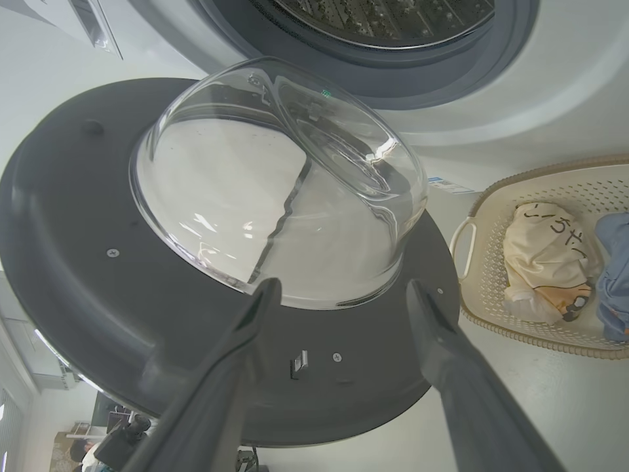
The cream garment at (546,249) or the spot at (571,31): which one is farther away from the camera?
cream garment at (546,249)
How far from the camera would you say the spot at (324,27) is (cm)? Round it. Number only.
47
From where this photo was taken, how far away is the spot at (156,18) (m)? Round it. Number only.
0.40
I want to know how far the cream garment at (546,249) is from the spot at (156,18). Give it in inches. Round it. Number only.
23
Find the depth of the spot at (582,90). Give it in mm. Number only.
287
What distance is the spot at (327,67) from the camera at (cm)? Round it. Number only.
47
